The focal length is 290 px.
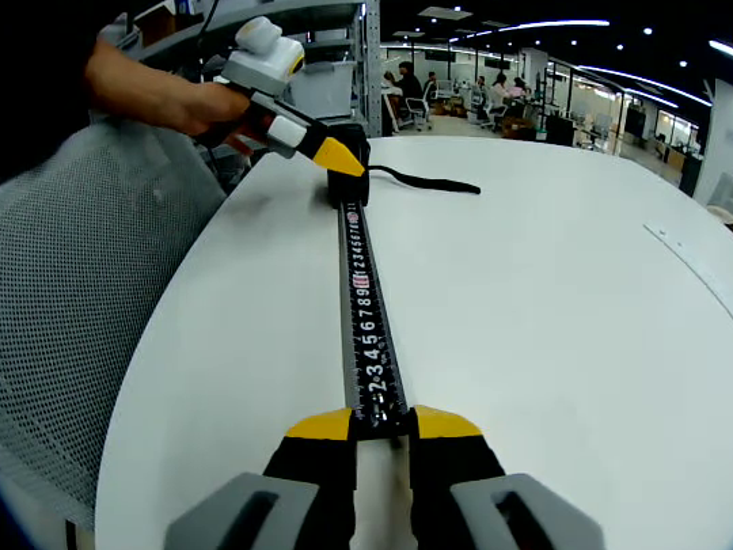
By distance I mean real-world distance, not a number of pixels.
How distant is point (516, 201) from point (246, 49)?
13.78 inches

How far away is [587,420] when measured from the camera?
104 mm

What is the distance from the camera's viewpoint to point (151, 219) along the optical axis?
0.250 m

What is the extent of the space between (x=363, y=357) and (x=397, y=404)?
3.2cm

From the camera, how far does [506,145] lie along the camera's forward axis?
1.798ft

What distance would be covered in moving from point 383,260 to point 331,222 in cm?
8.5

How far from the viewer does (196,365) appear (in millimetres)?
152

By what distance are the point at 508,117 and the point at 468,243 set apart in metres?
5.077

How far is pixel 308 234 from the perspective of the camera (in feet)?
0.878

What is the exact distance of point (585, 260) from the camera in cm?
21.0

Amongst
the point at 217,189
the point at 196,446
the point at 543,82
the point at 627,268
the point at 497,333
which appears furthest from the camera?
the point at 543,82

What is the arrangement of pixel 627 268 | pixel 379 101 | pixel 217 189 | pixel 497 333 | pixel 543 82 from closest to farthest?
pixel 497 333 → pixel 627 268 → pixel 217 189 → pixel 379 101 → pixel 543 82

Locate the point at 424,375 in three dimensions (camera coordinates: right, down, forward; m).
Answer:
(0.030, 0.054, 0.144)

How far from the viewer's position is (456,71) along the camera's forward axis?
4.888m

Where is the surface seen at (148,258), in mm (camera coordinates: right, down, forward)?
(-232, -17, 239)

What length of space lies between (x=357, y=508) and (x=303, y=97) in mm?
1308

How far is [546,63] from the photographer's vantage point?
398.2 centimetres

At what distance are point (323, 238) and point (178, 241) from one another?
0.189m

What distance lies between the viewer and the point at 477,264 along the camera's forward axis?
216 millimetres

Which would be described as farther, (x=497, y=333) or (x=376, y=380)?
(x=497, y=333)

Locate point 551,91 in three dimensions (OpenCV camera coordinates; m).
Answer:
(3.697, -3.775, 4.029)

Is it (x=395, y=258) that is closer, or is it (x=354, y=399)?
(x=354, y=399)

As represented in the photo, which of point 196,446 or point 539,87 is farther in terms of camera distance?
point 539,87
